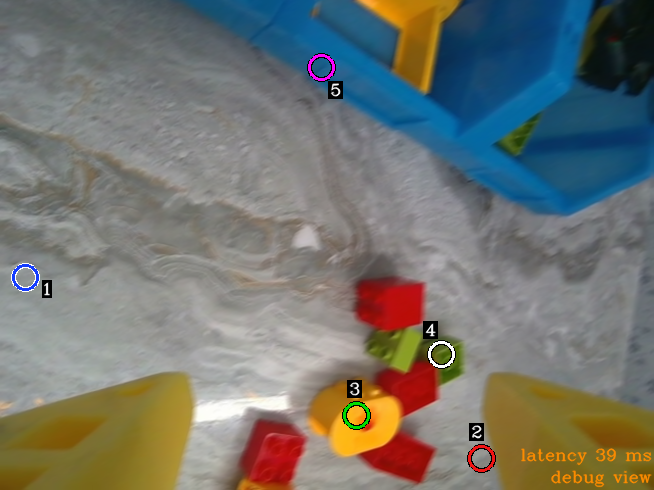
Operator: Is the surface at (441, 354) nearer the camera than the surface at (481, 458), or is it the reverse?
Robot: surface at (441, 354)
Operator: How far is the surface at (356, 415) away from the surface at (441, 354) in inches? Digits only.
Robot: 4.1
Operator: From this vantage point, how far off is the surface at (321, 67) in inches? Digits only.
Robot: 8.7
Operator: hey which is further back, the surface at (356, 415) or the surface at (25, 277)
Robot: surface at (356, 415)
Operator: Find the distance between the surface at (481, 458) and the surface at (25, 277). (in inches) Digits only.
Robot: 17.1
